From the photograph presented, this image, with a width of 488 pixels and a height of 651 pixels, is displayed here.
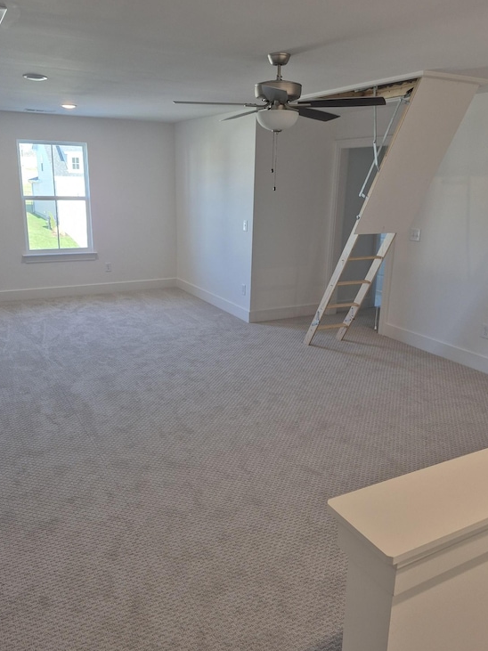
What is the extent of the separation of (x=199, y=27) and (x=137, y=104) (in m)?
3.11

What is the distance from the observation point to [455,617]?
1.12m

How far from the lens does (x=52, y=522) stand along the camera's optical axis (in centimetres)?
253

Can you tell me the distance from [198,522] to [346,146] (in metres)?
4.67

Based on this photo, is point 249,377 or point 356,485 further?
point 249,377

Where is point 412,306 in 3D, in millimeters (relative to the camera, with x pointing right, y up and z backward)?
(1730, 195, -5255)

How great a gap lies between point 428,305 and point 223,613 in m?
3.83

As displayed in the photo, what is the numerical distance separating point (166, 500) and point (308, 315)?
399 cm

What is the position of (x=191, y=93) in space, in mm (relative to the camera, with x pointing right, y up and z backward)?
(-480, 2139, -4599)

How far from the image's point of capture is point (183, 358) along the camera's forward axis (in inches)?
189

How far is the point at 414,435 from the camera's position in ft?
11.4

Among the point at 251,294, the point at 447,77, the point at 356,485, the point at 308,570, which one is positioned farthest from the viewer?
the point at 251,294

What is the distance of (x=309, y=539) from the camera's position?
97.3 inches

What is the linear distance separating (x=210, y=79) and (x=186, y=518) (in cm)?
325

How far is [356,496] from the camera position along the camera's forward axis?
1.09m

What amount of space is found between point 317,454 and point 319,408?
0.67 metres

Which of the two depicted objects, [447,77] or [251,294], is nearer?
[447,77]

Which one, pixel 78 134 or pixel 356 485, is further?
pixel 78 134

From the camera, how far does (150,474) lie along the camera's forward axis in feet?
9.72

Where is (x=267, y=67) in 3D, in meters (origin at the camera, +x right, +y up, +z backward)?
(0.16, 1.81, -3.52)

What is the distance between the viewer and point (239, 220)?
5962 mm

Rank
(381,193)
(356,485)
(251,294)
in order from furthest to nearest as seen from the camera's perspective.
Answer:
1. (251,294)
2. (381,193)
3. (356,485)

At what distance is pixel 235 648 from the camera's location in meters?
1.90
